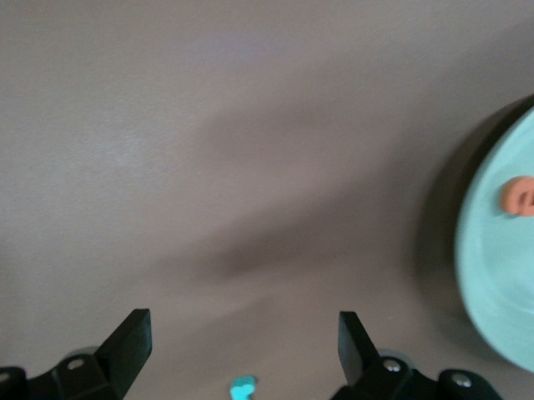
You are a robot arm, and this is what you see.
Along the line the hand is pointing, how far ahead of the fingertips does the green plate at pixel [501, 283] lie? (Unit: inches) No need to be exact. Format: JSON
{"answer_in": 2}
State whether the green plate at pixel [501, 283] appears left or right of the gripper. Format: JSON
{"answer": "right"}
